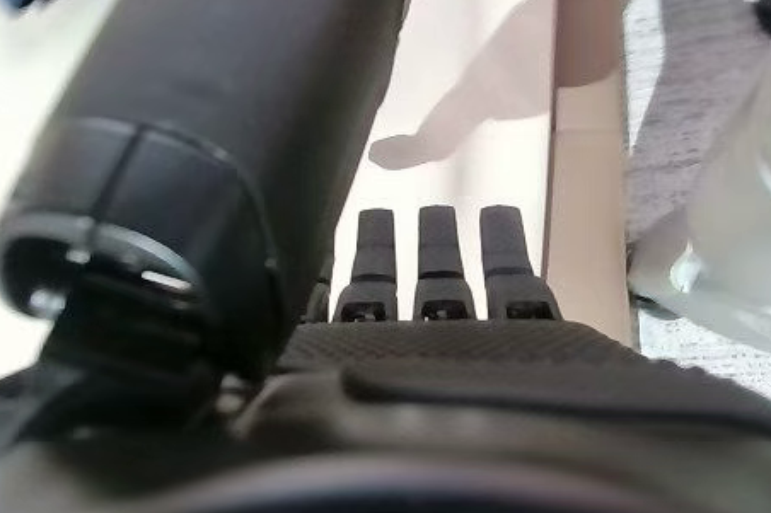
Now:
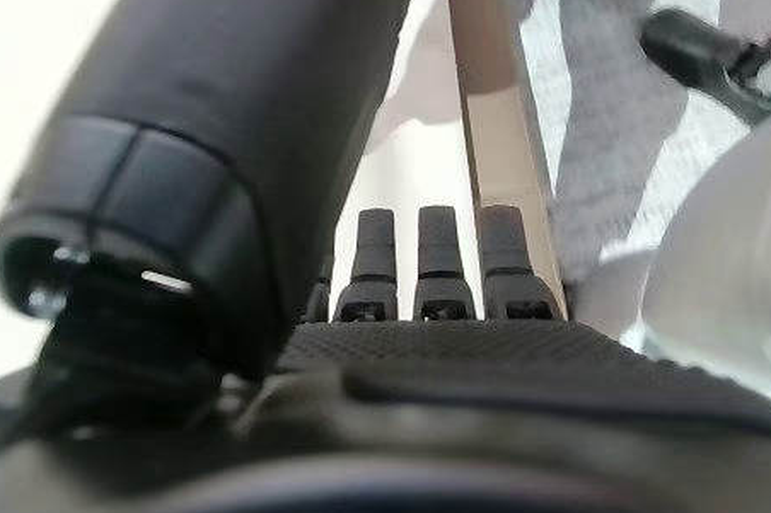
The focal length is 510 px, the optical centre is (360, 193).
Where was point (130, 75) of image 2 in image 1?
on the gripper
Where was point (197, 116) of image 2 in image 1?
on the gripper
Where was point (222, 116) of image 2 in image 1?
on the gripper
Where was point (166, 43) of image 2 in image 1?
on the gripper
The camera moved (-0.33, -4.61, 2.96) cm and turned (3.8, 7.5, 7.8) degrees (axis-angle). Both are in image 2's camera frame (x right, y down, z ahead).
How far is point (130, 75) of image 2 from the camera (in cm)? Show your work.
Match in image 1: it moves with the camera, so can't triangulate
Depth ≈ 5.3 cm
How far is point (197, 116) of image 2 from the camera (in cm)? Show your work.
Match in image 1: it moves with the camera, so can't triangulate
Depth ≈ 5.1 cm
